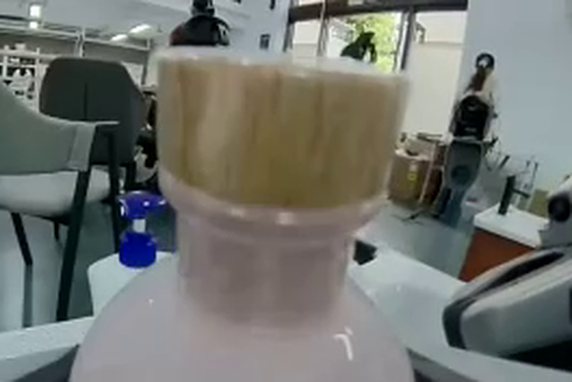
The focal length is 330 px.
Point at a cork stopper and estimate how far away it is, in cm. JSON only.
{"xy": [252, 131], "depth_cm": 4.3}
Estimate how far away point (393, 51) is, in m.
4.485
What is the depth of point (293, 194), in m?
0.045
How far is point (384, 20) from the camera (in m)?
4.557
